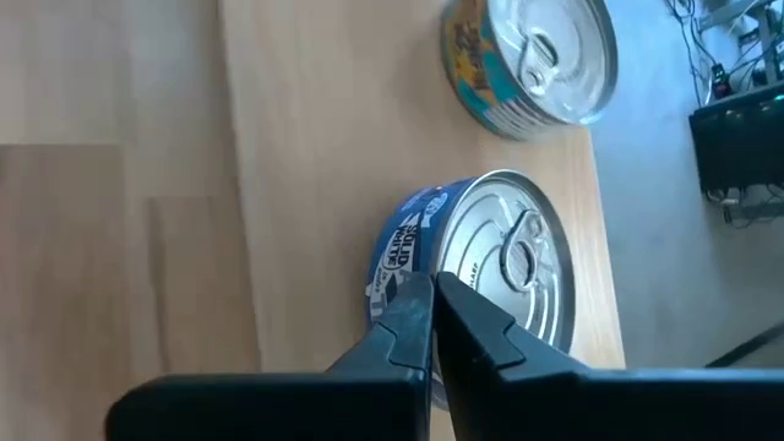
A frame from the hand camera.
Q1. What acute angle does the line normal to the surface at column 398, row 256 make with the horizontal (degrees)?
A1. 14

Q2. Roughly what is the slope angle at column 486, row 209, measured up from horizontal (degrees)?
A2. 6

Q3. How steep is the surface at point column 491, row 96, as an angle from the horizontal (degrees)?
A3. 90

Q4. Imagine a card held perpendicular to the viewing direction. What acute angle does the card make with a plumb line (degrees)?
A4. 61

